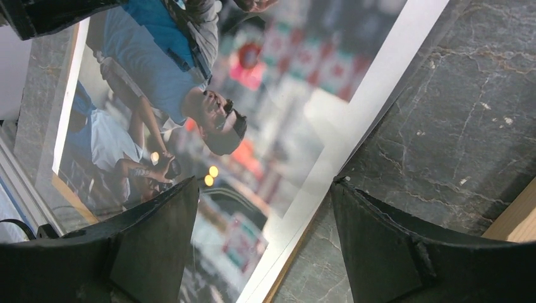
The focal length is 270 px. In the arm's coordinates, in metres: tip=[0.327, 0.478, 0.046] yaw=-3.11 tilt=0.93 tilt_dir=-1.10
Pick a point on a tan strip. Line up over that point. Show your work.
Tan strip: at (69, 196)
Going straight down, the gripper lands at: (286, 175)
Error right in the image ≈ -0.285 m
Error up in the image ≈ -0.049 m
Image right, in the arm's axes = (cos(yaw), sin(yaw)) = (cos(-3.11), sin(-3.11)) = (-1.000, -0.032)
Image up, in the arm's axes = (-sin(yaw), cos(yaw)) = (0.032, -1.000)
Move = error right · image right + error up · image up = -0.285 · (-1.000, -0.032) + (-0.049) · (0.032, -1.000) = (0.283, 0.058) m
Target = tip + move = (0.327, 0.478) + (0.283, 0.058) = (0.610, 0.536) m
Distance to move = √(0.283² + 0.058²) = 0.289 m
Already lined up (within 0.02 m)? 0.289 ≥ 0.02, so no
